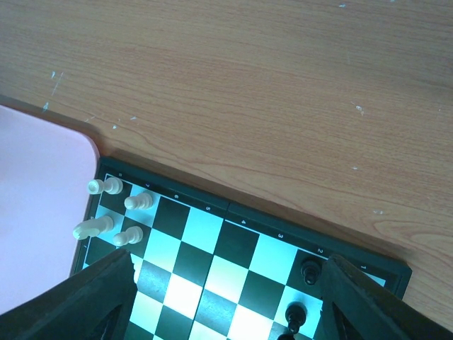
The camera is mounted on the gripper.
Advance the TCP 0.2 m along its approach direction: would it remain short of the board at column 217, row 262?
nope
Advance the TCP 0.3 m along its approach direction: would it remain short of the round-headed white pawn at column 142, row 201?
nope
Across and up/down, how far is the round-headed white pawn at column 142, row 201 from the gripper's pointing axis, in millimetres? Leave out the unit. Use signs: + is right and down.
[-78, 60]
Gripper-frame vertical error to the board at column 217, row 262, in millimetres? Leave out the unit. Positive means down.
103
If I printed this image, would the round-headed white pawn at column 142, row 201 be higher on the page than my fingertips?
yep
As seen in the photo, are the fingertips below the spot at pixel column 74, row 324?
nope
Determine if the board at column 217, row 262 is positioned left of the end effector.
yep
